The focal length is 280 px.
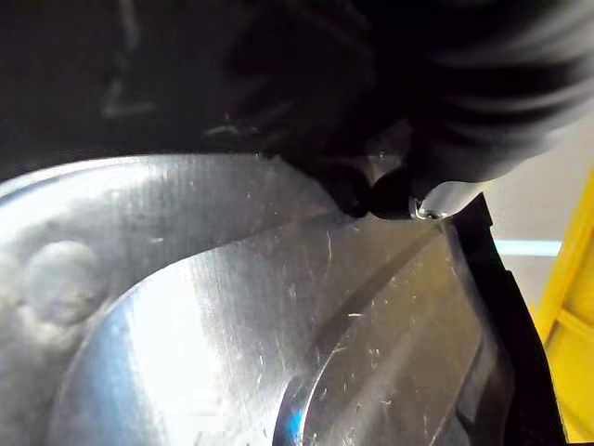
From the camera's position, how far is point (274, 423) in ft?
0.287

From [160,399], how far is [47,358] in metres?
0.028

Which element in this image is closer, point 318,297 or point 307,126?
point 307,126

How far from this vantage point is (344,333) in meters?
0.113

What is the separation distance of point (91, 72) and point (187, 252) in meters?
0.046

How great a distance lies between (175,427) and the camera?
0.076 m

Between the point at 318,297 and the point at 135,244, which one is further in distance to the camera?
the point at 318,297

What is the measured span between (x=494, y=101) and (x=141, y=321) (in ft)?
0.300

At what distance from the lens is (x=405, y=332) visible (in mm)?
138

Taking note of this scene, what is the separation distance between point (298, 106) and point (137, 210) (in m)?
0.049

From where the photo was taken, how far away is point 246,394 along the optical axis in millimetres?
84

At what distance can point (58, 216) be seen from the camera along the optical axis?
67 millimetres

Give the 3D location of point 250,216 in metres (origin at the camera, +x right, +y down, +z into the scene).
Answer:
(-0.016, -0.005, 0.088)

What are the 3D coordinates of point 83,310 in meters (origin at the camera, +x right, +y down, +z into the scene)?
(-0.054, 0.020, 0.070)

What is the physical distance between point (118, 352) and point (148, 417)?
0.062ft

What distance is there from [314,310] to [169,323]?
0.048 m

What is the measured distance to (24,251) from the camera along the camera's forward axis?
6.3 cm

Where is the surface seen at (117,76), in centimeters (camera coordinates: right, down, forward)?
(-3.5, -2.9, 5.3)

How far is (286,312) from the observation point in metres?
0.093

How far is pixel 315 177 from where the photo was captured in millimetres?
89
